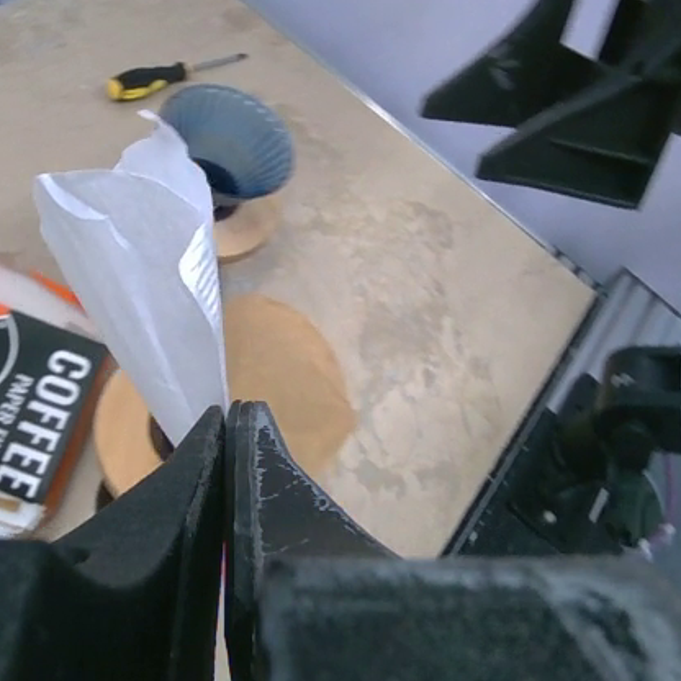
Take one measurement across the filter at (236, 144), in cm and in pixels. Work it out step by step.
True size ≈ 8.9 cm
Edge pixels: (202, 84), (265, 195)
Apparent size = sqrt((265 - 202)^2 + (195 - 84)^2) = 128 px
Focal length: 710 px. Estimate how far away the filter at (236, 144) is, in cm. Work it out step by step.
Depth = focal length * true size / apparent size = 710 * 8.9 / 128 = 49.4 cm
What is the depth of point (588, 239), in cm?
86.7
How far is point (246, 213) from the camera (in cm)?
51.9
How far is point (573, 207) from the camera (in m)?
0.859
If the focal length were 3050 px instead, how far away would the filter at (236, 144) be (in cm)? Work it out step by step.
Depth = focal length * true size / apparent size = 3050 * 8.9 / 128 = 212.1 cm
